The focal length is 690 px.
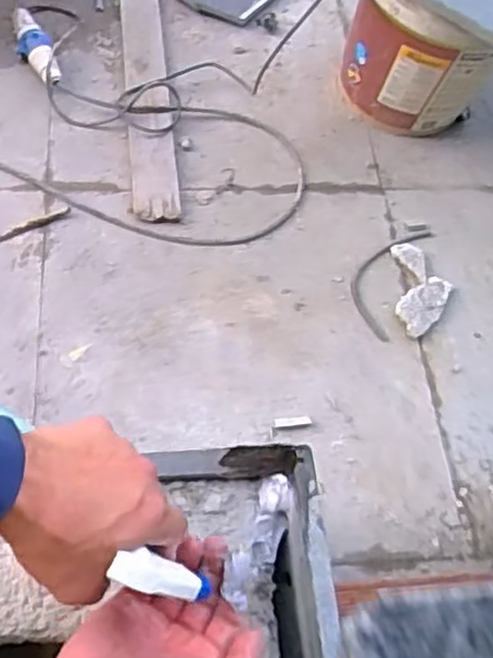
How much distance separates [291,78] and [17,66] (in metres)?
0.548

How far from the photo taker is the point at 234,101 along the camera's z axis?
131.4 centimetres

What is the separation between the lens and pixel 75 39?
1312 mm

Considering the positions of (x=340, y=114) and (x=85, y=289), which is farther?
(x=340, y=114)

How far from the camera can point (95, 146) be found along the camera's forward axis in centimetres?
122.8

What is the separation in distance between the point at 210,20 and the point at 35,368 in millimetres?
817

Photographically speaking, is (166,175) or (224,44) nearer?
(166,175)

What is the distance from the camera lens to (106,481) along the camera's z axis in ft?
1.408

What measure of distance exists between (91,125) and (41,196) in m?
0.180

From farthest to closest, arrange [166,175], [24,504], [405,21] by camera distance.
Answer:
[166,175], [405,21], [24,504]

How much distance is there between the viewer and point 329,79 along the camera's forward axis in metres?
1.358

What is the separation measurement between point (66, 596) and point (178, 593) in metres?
0.069

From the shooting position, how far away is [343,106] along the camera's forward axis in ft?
4.389

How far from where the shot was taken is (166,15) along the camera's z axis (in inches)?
53.03

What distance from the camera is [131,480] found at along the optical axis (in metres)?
0.441

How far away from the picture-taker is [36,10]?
1330 mm

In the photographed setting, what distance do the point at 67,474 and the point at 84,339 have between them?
2.225ft

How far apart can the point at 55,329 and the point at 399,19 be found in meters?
0.737

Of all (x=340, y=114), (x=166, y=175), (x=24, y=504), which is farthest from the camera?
(x=340, y=114)

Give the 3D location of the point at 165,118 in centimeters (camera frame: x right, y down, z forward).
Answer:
(-15.1, -39.6, 124.9)

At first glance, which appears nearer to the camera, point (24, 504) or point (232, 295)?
point (24, 504)

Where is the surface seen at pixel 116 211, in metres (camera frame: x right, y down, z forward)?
(-0.226, -0.204, 1.171)

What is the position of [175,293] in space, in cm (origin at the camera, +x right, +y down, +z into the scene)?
(-11.8, -6.0, 113.8)
